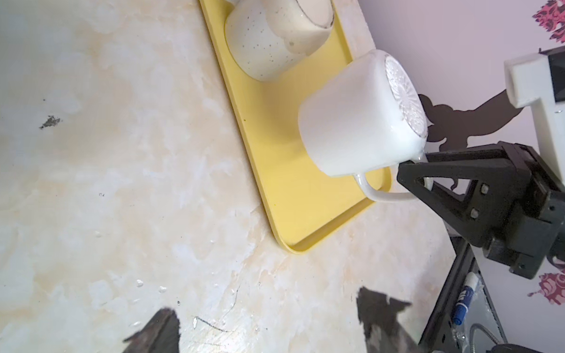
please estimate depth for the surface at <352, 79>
Looking through the camera, the surface at <352, 79> is about 0.269 metres away.
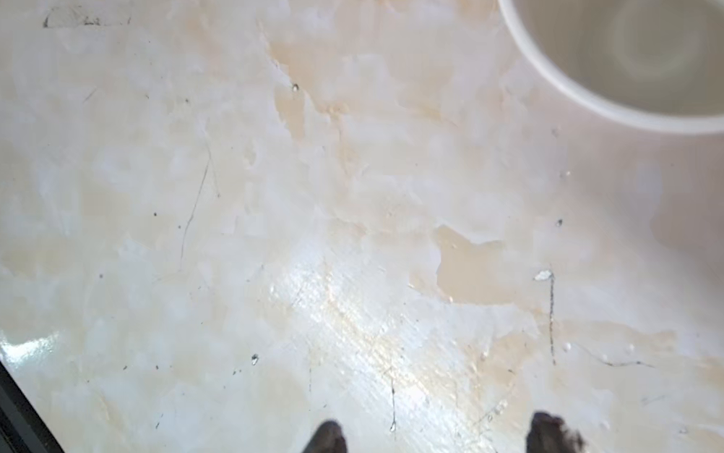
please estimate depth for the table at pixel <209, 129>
Looking through the camera, the table at pixel <209, 129> is about 0.264 metres away.
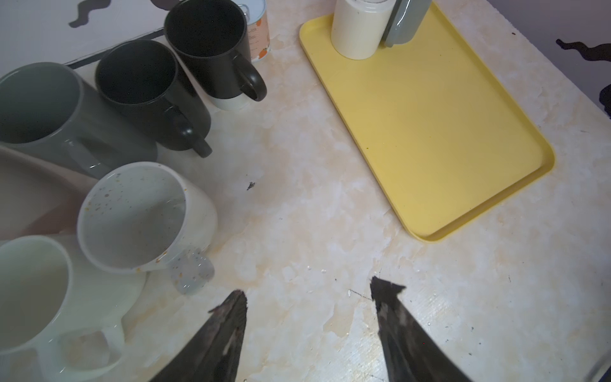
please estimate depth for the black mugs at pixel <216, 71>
Looking through the camera, the black mugs at pixel <216, 71> is about 0.243 metres away.
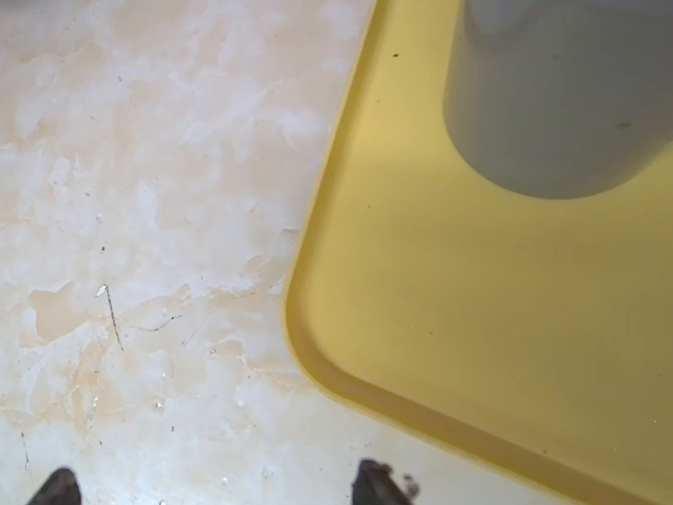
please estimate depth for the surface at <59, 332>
Looking through the camera, the surface at <59, 332> is about 0.235 metres away.
